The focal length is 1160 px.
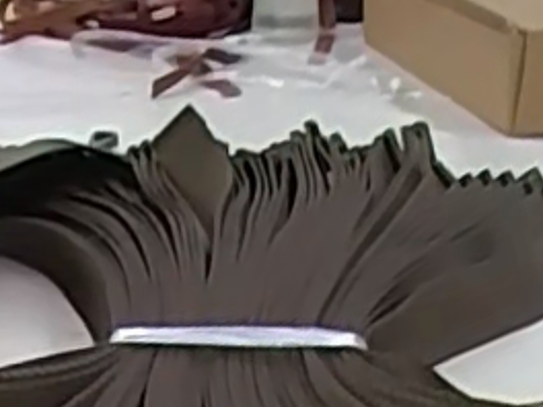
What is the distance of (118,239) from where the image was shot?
1.799 feet

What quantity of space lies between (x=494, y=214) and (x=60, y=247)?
22.9cm

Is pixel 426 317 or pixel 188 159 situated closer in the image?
pixel 426 317

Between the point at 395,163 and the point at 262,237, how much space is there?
5.40 inches

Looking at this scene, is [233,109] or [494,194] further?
[233,109]

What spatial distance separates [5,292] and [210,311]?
0.163 metres

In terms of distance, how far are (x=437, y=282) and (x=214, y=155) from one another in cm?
17.5

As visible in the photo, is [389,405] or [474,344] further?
[474,344]

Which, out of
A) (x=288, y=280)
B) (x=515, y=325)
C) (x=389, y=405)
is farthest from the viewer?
(x=515, y=325)

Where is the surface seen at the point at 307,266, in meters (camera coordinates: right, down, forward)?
(0.016, 0.028, 0.525)

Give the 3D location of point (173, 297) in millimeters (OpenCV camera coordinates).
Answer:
(-41, 39, 487)

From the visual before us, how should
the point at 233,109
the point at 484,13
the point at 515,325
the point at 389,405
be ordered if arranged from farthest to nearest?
1. the point at 484,13
2. the point at 233,109
3. the point at 515,325
4. the point at 389,405

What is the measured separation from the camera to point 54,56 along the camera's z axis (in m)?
1.053

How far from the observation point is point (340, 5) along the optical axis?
1.115m

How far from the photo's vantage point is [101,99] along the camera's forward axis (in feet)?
3.000

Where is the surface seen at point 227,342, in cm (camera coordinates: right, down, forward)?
(-1.8, 5.5, 46.8)

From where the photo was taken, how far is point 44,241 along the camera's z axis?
57.0cm

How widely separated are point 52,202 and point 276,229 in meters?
0.119

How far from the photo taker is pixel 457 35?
42.50 inches

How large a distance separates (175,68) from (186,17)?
0.161 m

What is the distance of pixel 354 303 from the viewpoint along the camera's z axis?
50.6 cm

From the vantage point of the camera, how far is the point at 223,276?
1.644 ft

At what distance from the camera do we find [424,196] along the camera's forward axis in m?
0.628
